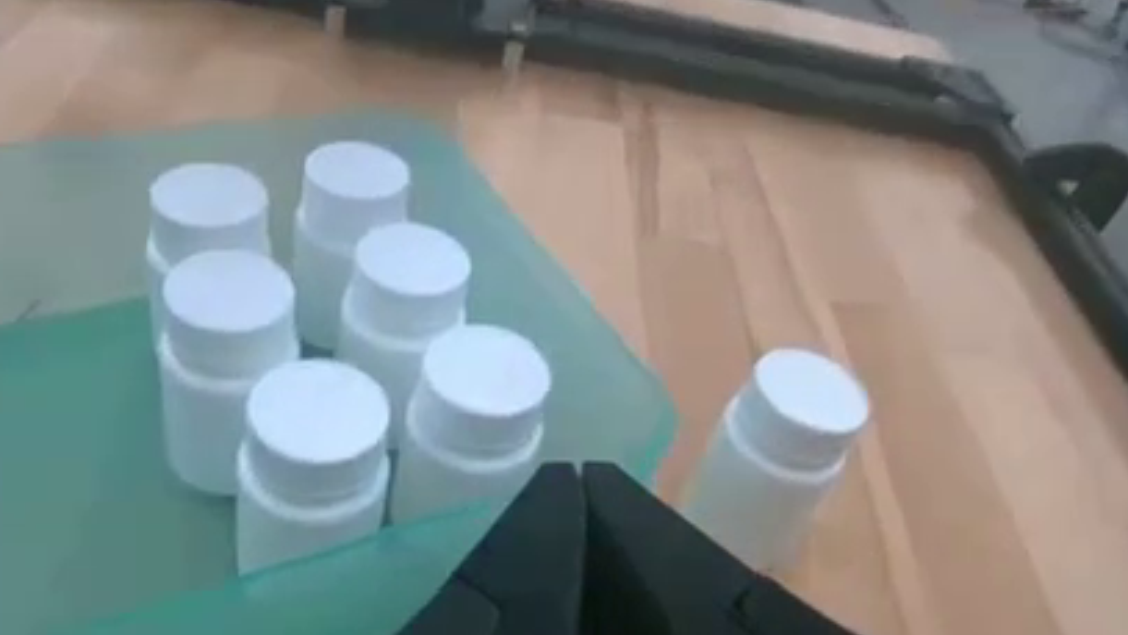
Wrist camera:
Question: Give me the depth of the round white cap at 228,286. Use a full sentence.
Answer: Judging by eye, the round white cap at 228,286 is 25.5 centimeters from the camera.

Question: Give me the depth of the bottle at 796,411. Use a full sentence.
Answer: Judging by eye, the bottle at 796,411 is 26.7 centimeters from the camera.

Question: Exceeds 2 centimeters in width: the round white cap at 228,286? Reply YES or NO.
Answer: YES.

